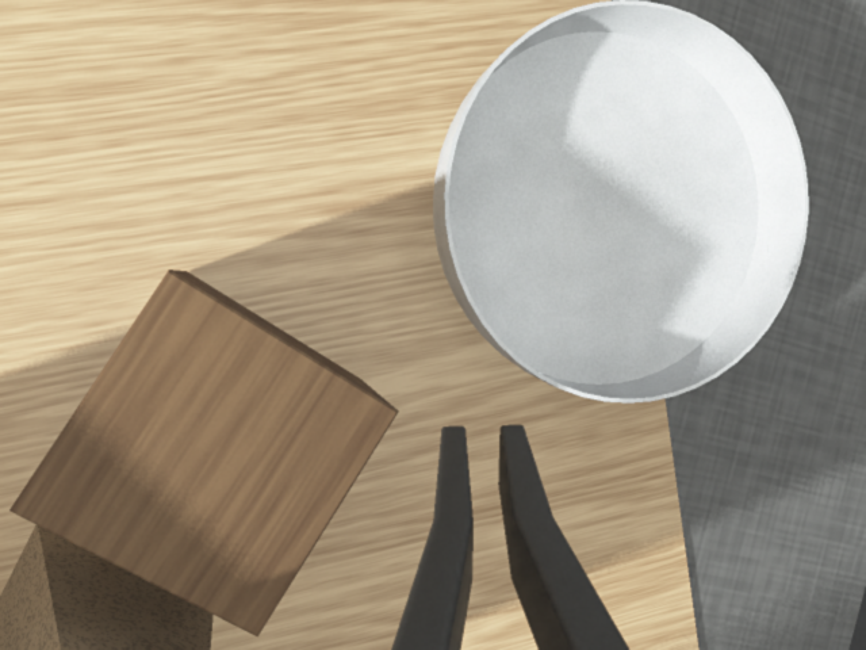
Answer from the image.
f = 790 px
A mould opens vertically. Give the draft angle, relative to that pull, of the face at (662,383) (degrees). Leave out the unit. 4
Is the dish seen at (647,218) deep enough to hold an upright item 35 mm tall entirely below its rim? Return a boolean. false
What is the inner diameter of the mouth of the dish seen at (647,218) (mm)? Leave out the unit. 111
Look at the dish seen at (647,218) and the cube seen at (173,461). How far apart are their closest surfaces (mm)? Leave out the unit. 34
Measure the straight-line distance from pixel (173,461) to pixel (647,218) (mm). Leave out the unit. 159
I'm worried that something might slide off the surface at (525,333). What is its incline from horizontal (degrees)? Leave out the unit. 0
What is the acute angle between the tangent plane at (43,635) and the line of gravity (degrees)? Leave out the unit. 18
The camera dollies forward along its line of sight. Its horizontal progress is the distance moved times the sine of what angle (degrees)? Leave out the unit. 14
